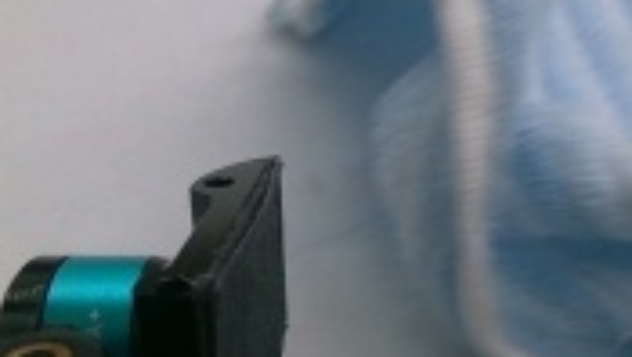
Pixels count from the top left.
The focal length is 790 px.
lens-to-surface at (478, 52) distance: 131 mm
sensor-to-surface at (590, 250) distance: 128 mm
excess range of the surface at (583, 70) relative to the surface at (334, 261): 40 mm
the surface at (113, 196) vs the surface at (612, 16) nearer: the surface at (113, 196)
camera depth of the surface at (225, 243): 80 mm
